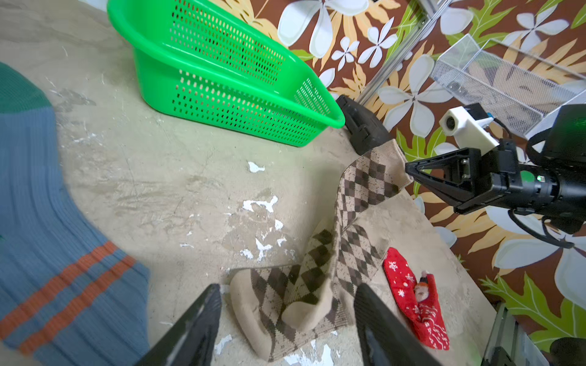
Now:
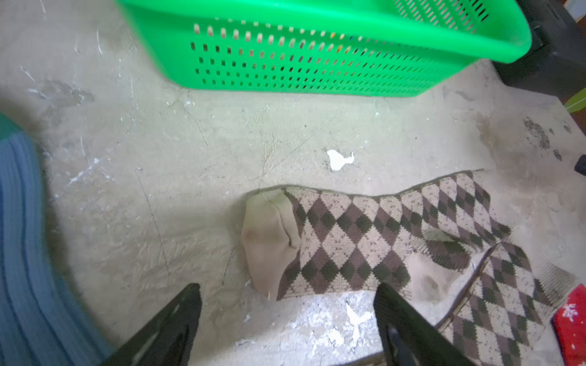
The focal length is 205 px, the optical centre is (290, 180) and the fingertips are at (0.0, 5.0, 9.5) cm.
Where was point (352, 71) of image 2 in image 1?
[264, 121]
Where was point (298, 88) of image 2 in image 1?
[231, 125]
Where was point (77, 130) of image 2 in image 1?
[82, 117]
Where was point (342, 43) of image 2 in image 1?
[258, 104]
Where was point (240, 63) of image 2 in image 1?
[200, 102]
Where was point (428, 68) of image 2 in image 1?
[305, 128]
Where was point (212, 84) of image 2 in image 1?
[179, 112]
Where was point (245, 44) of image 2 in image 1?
[205, 92]
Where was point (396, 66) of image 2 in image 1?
[287, 122]
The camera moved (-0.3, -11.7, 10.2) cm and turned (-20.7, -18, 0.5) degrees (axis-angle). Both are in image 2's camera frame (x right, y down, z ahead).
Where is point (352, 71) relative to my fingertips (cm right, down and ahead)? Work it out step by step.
Match in image 1: (264, 121)
Lens distortion: small
Corrected for the turn = (264, 121) rotated by (20.7, 18, -0.5) degrees = (330, 25)
Shift in y = 25 - 71 = -46 px
Pixels from centre = 25 - 180 = -155 px
Depth = (focal length * move down - pixels from centre * move ahead) / shift = (205 * (-11.7) - (-155) * 10.2) / (-46) = (-2398.5 - (-1581)) / (-46) = -817.5 / (-46) = 17.8 cm
Right of the camera ≈ 5.4 cm
Down from the camera ≈ -8.8 cm
From the fingertips = (right, down, depth) - fingertips = (5.4, -8.8, 17.8) - (0.0, 5.0, 9.5) = (5.4, -13.8, 8.3) cm
Would closing now pinch that exact spot? no
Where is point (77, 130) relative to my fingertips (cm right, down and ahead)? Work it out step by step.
Match in image 1: (82, 117)
Lens distortion: small
Corrected for the turn = (82, 117) rotated by (20.7, 18, -0.5) degrees = (161, 51)
Shift in x = 161 - 77 = 84 px
Pixels from centre = 161 - 290 = -129 px
Depth = (focal length * move right - pixels from centre * move ahead) / shift = (205 * (-0.3) - (-129) * 10.2) / 84 = (-61.5 - (-1315.8)) / 84 = 1254.3 / 84 = 14.9 cm
Right of the camera ≈ -15.5 cm
Down from the camera ≈ -3.4 cm
From the fingertips = (right, down, depth) - fingertips = (-15.5, -3.4, 14.9) - (0.0, 5.0, 9.5) = (-15.5, -8.4, 5.4) cm
Would closing now pinch that exact spot? no
